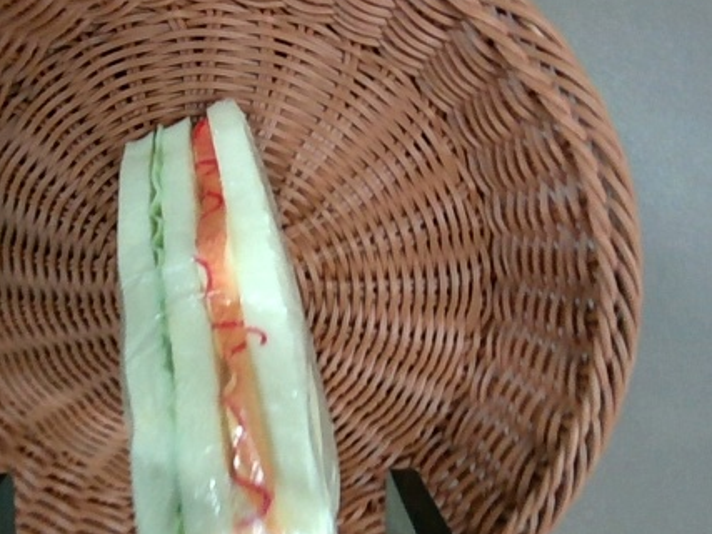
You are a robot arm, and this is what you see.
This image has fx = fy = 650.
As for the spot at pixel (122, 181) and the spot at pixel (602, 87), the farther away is the spot at pixel (602, 87).
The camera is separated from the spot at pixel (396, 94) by 0.24 meters.
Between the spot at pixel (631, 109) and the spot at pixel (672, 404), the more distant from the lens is the spot at pixel (672, 404).
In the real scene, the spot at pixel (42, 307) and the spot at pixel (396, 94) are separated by 0.16 meters, point to point.
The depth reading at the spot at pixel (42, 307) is 0.25 meters.
